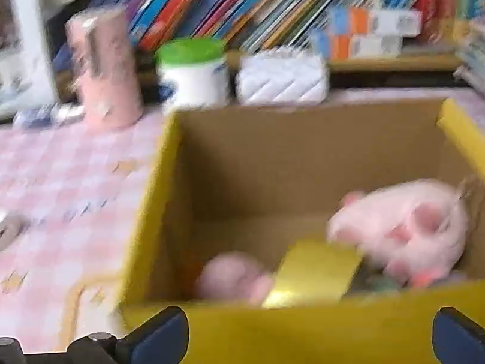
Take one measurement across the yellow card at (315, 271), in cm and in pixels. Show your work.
True size: about 5.0 cm
Edges: (274, 275), (357, 269)
Size in pixels = sqrt((357 - 274)^2 + (275 - 269)^2) = 83 px
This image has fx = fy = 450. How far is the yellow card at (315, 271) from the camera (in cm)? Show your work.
Depth = focal length * true size / size in pixels = 450 * 5.0 / 83 = 27.1 cm
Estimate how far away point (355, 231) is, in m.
0.35
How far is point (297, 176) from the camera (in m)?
0.41
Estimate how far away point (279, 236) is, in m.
0.42
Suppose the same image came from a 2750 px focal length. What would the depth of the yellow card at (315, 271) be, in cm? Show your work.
Depth = focal length * true size / size in pixels = 2750 * 5.0 / 83 = 165.7 cm
